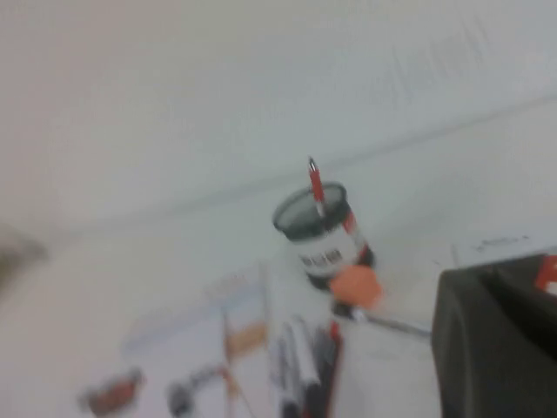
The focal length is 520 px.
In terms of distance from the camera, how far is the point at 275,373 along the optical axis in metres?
0.54

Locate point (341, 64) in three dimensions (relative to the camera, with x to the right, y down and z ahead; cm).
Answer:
(10.9, -23.5, 82.4)

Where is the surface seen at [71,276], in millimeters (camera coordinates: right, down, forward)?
(-423, 131, 1120)

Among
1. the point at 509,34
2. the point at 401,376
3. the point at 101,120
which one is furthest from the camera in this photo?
the point at 101,120

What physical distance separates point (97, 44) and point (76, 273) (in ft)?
1.59

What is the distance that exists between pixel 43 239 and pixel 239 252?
71.1cm

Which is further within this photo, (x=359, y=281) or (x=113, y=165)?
(x=113, y=165)

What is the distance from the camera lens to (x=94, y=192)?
115.7cm

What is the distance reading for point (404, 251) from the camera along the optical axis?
0.62m

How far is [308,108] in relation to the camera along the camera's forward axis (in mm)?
892

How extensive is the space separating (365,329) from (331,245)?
9.8 centimetres

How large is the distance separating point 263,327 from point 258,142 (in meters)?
0.43

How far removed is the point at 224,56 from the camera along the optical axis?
2.815 ft

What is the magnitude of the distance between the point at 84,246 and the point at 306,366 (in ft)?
2.94

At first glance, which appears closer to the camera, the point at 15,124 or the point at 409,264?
the point at 409,264

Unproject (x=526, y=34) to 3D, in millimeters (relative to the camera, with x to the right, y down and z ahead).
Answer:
(350, -249, 729)

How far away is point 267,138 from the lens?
954 mm

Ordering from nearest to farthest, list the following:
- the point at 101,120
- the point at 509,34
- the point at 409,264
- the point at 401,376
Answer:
the point at 401,376 < the point at 409,264 < the point at 509,34 < the point at 101,120

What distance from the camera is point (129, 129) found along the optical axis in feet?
3.31

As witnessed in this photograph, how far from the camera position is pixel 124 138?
1027 millimetres

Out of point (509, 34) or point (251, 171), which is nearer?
point (509, 34)

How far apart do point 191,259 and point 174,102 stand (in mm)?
284

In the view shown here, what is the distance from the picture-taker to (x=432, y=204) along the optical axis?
2.197ft
